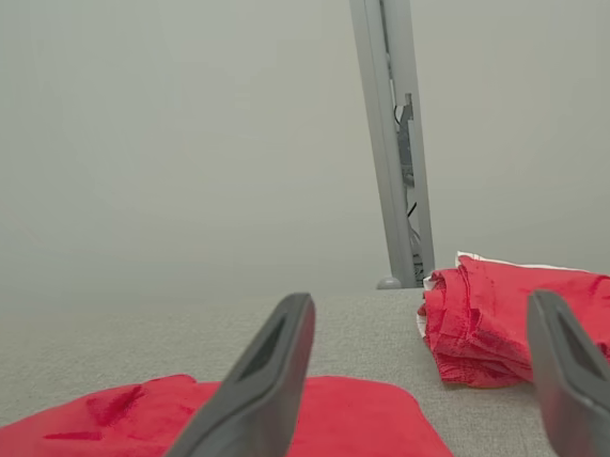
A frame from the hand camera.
### How far from the spot at (130, 351) is the spot at (329, 455)? Measure in m.
0.252

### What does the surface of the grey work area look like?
finely speckled

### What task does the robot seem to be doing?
folding or handling cloth

### What's the range from the camera to the spot at (329, 455)? Measure in m.
0.255

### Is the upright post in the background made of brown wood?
No, the upright post is grey and looks like metal.

### the depth at the spot at (141, 195)? Measure in m.
0.824

